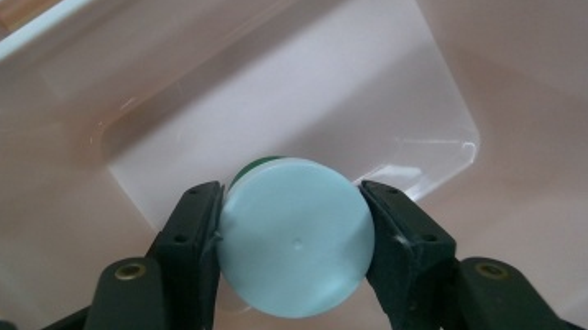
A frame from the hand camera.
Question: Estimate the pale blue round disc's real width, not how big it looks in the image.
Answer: around 4 cm

